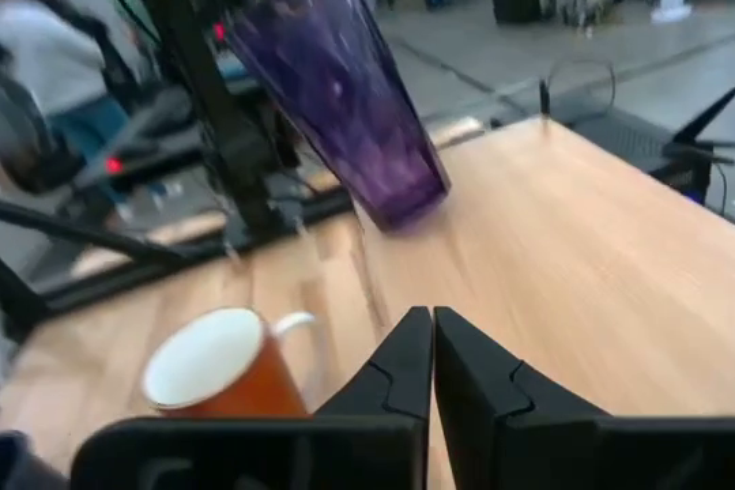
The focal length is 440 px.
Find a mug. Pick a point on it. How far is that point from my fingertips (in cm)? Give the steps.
Where the fingertips would meet: at (436, 323), depth ≈ 10.9 cm
Mug: at (217, 374), depth ≈ 29.4 cm
Ahead = object depth - fingertip depth = 29.4 - 10.9 = 18.5 cm
Right of the fingertips ≈ -12.8 cm
Down from the fingertips ≈ 6.6 cm
Total distance = sqrt(ahead^2 + right^2 + down^2) = sqrt(18.5^2 + (-12.8)^2 + 6.6^2) = 23.4 cm
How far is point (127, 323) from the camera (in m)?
0.582
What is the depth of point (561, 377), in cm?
19.3
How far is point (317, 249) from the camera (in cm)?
60.7
